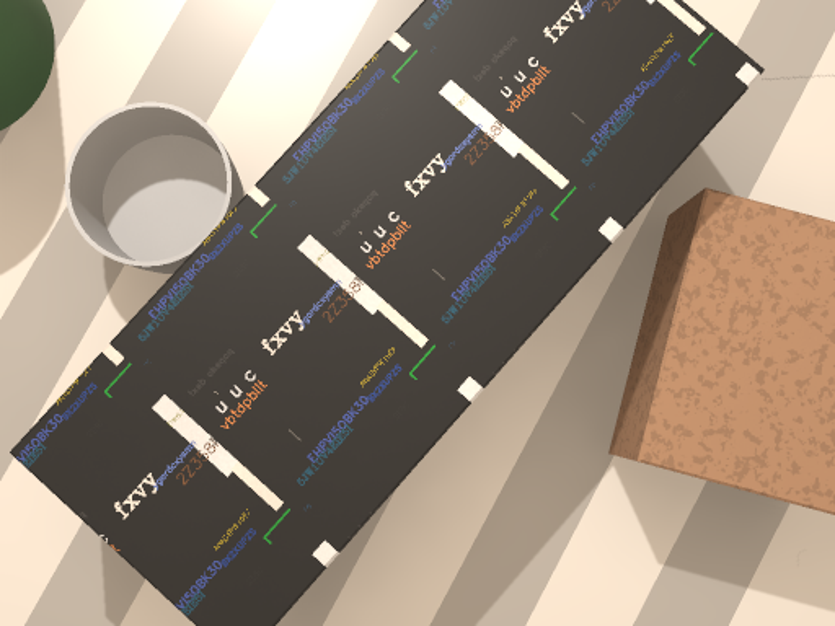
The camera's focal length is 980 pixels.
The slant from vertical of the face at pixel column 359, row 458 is 90 degrees.
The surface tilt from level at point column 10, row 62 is 89 degrees.
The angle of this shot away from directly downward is 5 degrees.
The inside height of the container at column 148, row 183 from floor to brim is 27mm.
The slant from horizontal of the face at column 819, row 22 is 0 degrees.
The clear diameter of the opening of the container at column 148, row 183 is 47mm.
